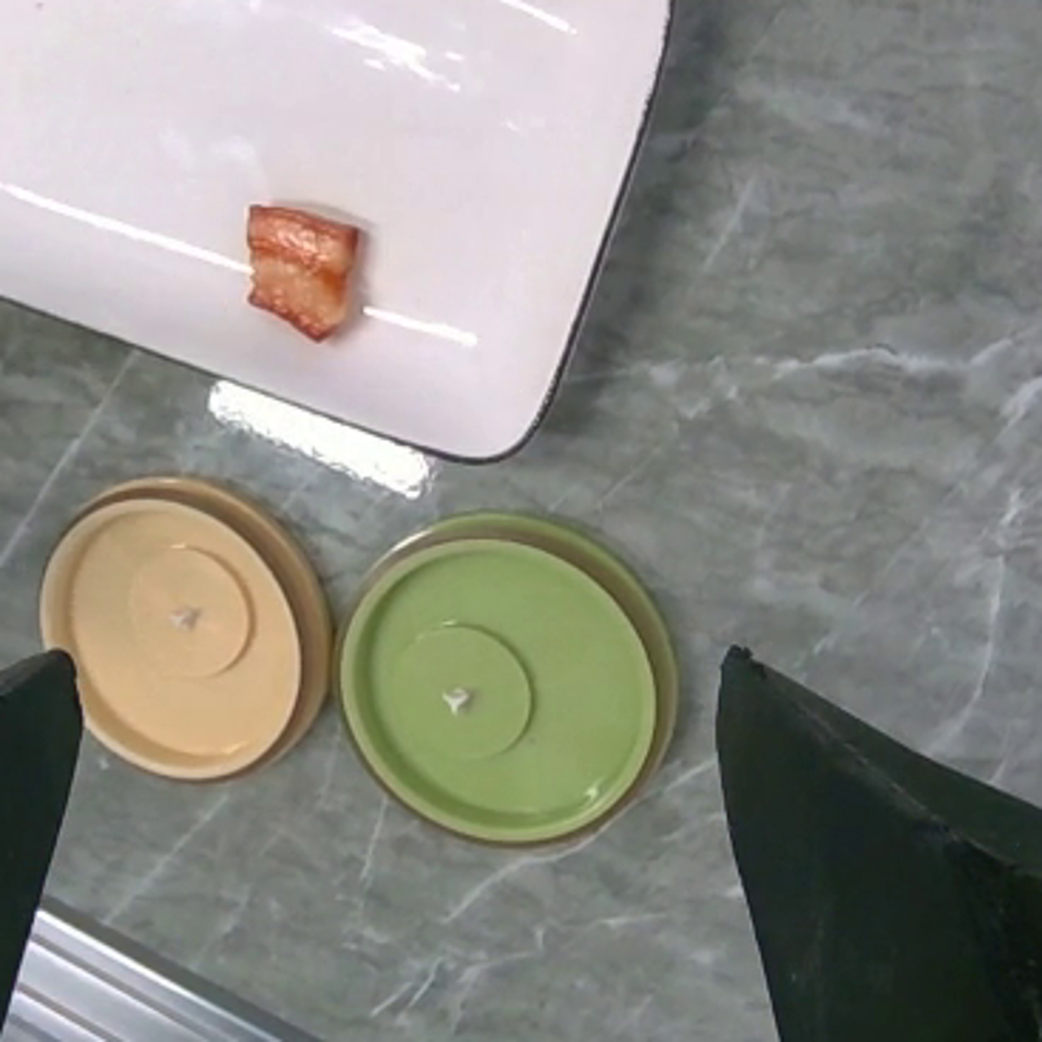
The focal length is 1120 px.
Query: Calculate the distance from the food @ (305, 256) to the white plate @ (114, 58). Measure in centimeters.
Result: Estimated: 9.3 cm.
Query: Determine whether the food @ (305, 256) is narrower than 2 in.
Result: Yes
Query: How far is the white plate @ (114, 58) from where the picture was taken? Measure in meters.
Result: Estimated at 0.352 m.
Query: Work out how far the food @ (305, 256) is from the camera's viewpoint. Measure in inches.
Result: 13.3 in.
